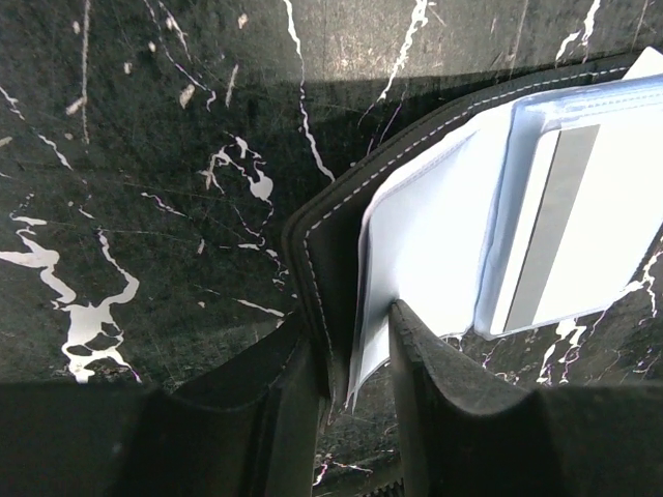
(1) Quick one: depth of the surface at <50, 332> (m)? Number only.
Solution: 0.128
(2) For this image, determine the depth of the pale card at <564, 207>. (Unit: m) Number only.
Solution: 0.131
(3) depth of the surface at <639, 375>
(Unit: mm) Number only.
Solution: 285
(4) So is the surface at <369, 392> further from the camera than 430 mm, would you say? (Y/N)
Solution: N
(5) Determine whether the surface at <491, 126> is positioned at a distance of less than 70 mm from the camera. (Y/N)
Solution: N
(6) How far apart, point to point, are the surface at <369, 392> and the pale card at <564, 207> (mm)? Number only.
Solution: 114
